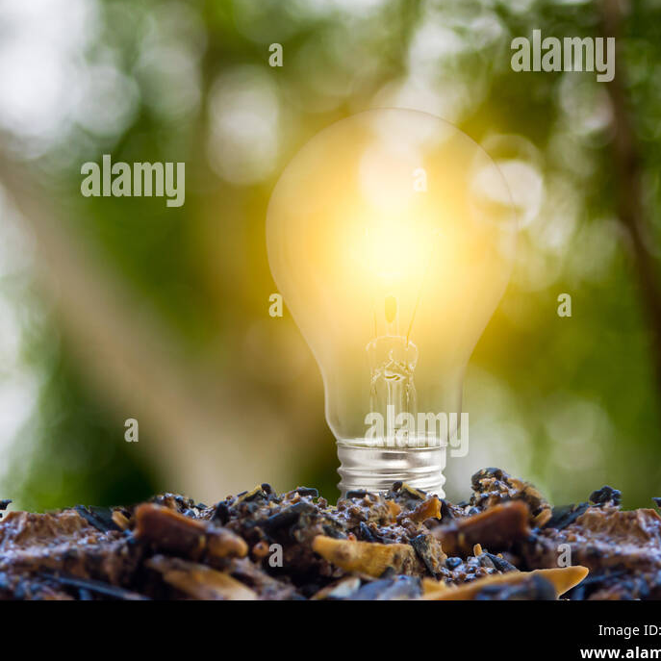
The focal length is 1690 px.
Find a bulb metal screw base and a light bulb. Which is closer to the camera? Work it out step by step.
Bulb metal screw base: pixel (391, 468), depth ~ 40.1 cm
Light bulb: pixel (391, 281), depth ~ 46.4 cm
Comparison: 40.1 < 46.4
Closer: bulb metal screw base
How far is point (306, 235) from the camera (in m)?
0.475
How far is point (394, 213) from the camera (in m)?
0.468
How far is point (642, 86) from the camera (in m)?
0.633
